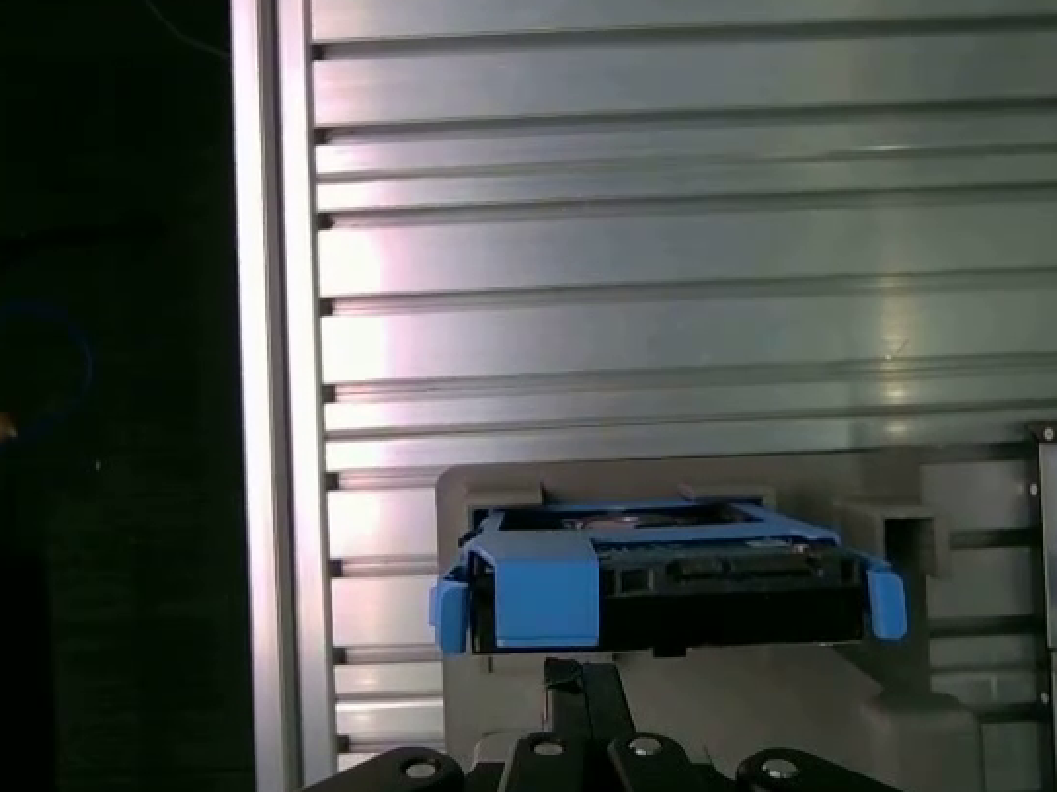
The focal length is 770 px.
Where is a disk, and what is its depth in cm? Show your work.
Pixel: (664, 576)
Edge pixels: (432, 587), (892, 569)
Size in the image = sqrt((892 - 432)^2 + (587 - 569)^2) = 460 px
Real size: about 11.5 cm
Distance from the camera = focal length * real size / size in the image = 770 * 11.5 / 460 = 19.2 cm
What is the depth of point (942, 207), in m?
0.355
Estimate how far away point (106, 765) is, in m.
1.139
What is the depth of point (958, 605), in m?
0.349
